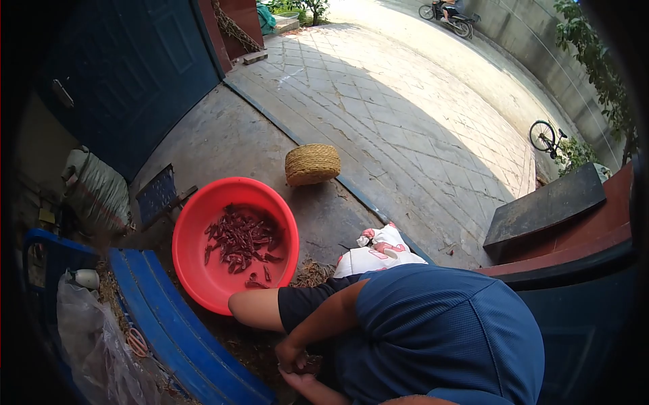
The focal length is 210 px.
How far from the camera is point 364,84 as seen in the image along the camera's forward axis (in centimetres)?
171.5

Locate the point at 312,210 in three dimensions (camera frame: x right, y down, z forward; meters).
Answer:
(-0.094, 0.055, 1.128)

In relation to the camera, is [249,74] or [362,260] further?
[249,74]

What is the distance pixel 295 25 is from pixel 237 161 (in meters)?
3.10

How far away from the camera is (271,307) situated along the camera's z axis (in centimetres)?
47.5

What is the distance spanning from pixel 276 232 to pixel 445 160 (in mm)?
1316

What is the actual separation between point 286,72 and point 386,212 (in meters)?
1.55

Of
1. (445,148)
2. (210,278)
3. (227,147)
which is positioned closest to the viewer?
(210,278)

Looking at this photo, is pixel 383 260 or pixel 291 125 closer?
pixel 383 260

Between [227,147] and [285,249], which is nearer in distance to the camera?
[285,249]

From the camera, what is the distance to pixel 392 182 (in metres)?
1.20

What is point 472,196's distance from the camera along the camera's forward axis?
1.28m

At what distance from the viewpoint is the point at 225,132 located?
1357mm

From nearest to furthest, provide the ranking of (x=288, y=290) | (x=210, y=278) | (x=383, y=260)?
(x=288, y=290)
(x=383, y=260)
(x=210, y=278)

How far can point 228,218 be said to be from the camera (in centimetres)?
104.9

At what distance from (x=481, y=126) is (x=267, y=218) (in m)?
2.56

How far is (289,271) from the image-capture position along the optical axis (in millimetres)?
823

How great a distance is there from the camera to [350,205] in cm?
113.5

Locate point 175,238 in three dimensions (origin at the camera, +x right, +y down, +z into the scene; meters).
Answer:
(-0.764, 0.189, 0.808)

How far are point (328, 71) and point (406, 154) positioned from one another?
3.843 ft

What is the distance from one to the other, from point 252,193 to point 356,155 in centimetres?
66.3

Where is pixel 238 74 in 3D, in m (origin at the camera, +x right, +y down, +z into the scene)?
(-0.913, -1.265, 1.658)

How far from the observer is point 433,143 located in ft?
4.76
